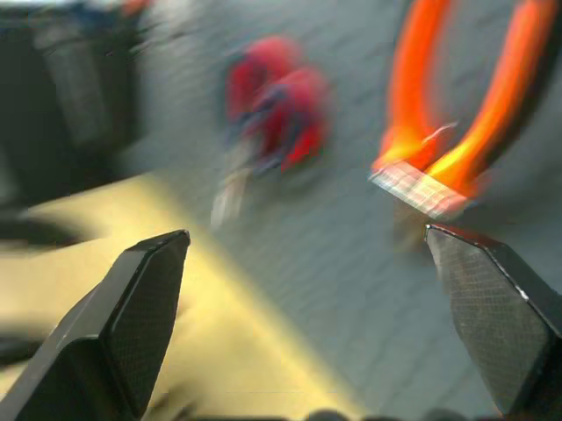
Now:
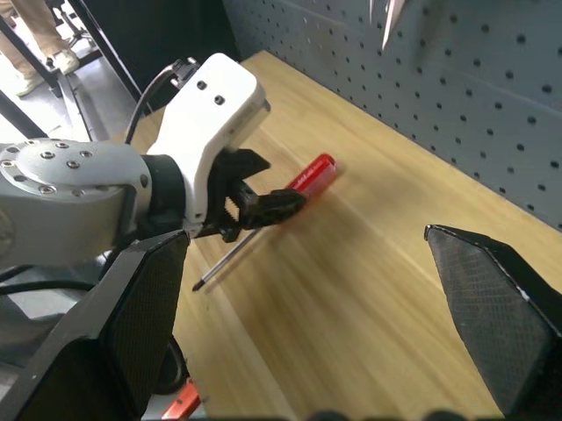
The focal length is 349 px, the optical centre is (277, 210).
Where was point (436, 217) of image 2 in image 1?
[248, 351]
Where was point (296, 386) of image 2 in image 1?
out of view
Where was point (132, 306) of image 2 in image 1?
on the gripper
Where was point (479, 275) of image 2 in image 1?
on the gripper
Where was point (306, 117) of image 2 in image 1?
hidden
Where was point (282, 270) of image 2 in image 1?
hidden
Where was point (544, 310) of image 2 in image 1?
on the gripper
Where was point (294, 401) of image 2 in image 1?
out of view
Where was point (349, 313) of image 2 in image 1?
out of view
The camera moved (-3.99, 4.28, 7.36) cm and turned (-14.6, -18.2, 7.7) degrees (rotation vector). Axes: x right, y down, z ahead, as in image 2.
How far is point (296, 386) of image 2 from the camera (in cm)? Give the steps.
Match in image 1: out of view, so can't triangulate
Depth by eye ≈ 26.8 cm
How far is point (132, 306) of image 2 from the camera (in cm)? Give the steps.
Match in image 1: it moves with the camera, so can't triangulate
Depth by eye ≈ 7.0 cm
